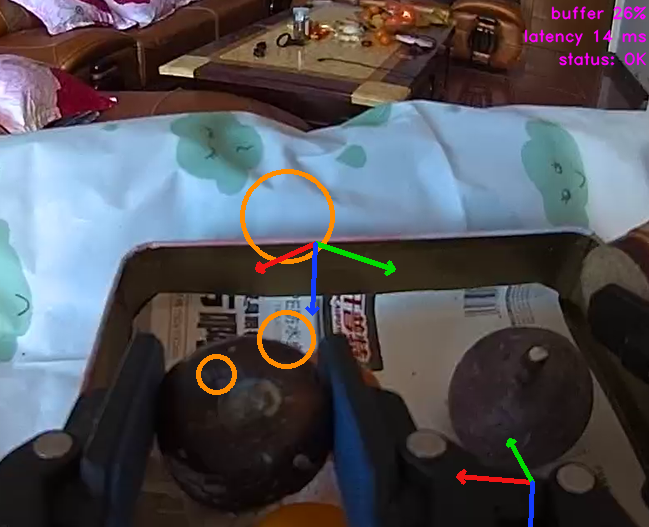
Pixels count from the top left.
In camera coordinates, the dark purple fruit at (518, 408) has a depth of 14.3 centimetres.
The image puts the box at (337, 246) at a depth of 19.3 centimetres.
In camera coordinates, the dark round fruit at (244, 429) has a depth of 9.4 centimetres.
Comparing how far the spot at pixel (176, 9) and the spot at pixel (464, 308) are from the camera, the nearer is the spot at pixel (464, 308).
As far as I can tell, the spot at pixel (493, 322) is 22.1 centimetres from the camera.
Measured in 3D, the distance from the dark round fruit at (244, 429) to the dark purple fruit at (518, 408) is 9.0 centimetres.
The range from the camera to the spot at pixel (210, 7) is 255.7 centimetres.
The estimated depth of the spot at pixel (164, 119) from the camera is 23.0 centimetres.
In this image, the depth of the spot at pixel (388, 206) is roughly 22.2 centimetres.
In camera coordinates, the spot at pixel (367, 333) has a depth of 21.2 centimetres.
